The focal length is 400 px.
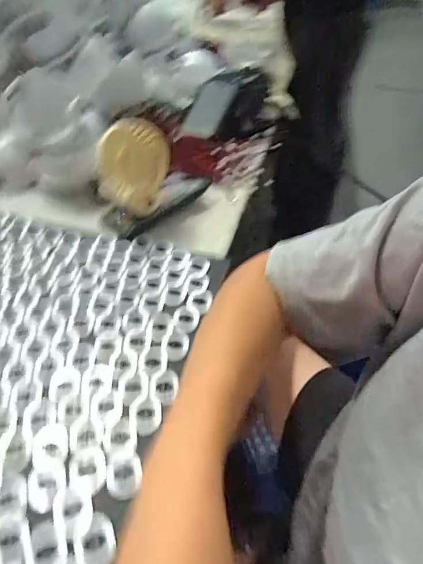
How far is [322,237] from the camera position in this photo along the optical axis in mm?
329

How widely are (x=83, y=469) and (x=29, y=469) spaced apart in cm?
4.5

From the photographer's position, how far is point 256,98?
83.7 cm

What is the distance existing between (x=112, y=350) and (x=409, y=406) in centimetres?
27.1

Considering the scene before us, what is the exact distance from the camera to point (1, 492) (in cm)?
30.4

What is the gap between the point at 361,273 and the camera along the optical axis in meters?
0.286

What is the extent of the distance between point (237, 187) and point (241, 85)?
27.1 cm

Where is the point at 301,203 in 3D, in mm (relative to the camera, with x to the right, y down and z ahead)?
(327, -287, 1446)

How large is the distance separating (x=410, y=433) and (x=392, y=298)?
9.1 cm

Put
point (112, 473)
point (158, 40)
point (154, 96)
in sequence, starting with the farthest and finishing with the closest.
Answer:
1. point (158, 40)
2. point (154, 96)
3. point (112, 473)

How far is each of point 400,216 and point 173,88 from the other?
740mm

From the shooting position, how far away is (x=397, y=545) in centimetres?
23.9

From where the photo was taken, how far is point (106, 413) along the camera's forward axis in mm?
350

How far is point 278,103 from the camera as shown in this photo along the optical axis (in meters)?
0.921

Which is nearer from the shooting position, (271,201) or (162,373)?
(162,373)

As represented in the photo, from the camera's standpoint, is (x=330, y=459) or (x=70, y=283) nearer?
(x=330, y=459)

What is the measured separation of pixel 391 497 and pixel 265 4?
141.8 cm

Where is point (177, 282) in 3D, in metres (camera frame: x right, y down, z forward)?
(-0.041, 0.000, 0.476)

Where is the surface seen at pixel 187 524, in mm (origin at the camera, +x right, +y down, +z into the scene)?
(-12, 125, 204)

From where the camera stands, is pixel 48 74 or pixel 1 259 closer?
pixel 1 259

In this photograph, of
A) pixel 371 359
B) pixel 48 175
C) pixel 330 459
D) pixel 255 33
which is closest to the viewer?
pixel 371 359

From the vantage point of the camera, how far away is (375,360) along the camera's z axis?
1.196 ft

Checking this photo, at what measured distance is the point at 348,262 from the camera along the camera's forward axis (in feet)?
0.969
